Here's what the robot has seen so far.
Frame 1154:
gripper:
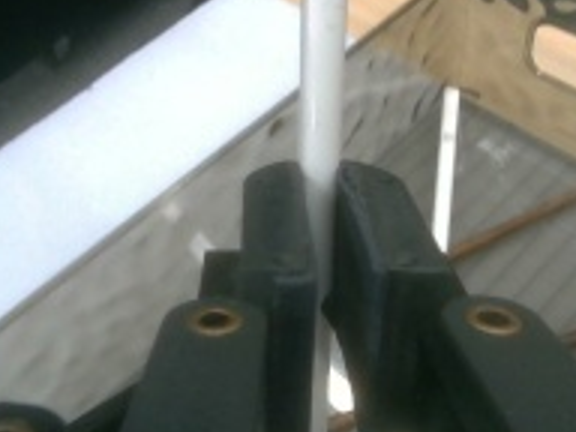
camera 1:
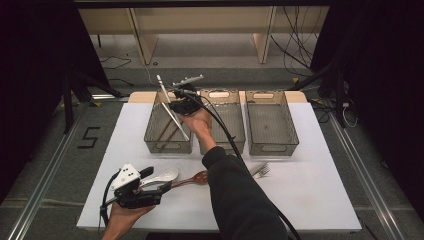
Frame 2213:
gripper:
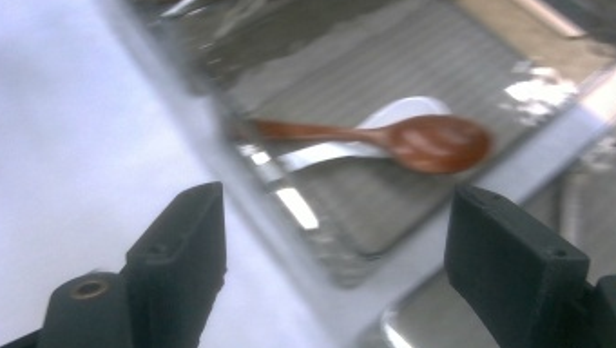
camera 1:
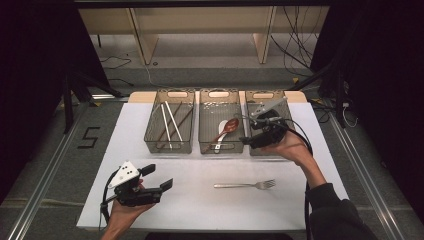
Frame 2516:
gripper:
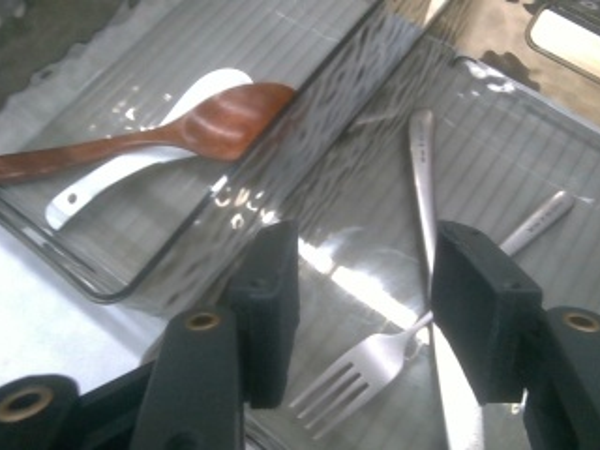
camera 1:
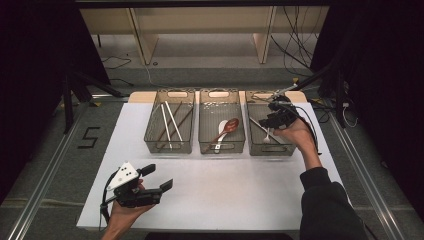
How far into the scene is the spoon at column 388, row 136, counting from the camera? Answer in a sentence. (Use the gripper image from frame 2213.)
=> It's about 26.0 cm away.
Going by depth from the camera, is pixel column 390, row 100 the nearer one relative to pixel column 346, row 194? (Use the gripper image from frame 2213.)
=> No
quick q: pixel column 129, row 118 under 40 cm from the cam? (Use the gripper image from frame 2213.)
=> Yes
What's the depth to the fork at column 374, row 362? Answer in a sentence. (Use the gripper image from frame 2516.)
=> It's 20.1 cm away.
